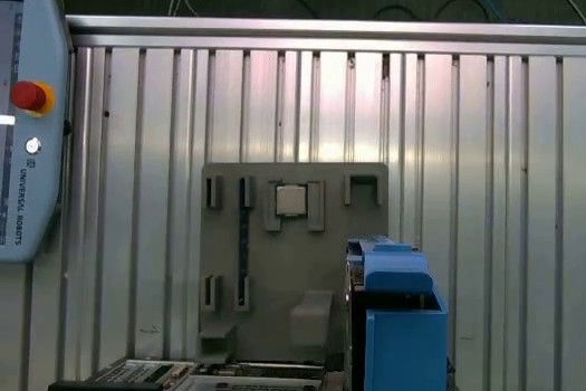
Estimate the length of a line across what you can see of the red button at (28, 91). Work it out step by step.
Physical size ≈ 2.8 cm
Edge pixels: (28, 82), (28, 110)
Size in the image = 110 - 82 = 28 px
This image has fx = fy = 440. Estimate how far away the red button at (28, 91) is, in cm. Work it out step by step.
Depth = focal length × physical size / size in the image = 440 × 2.8 / 28 = 44.0 cm
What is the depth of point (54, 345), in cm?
49.4
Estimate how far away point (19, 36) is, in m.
0.467
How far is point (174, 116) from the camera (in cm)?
50.7
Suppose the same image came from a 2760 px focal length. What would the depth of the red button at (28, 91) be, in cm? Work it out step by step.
Depth = focal length × physical size / size in the image = 2760 × 2.8 / 28 = 276.0 cm
